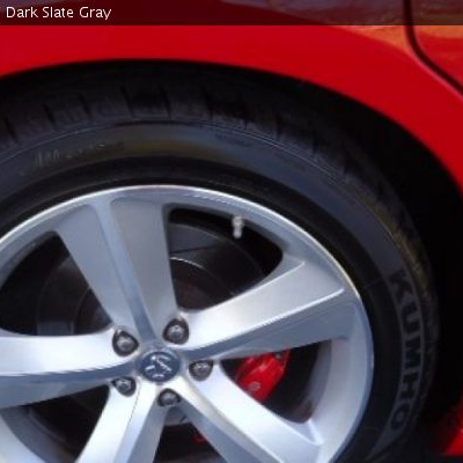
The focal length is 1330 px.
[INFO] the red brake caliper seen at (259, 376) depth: 5.8 feet
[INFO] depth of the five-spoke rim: 5.5 feet
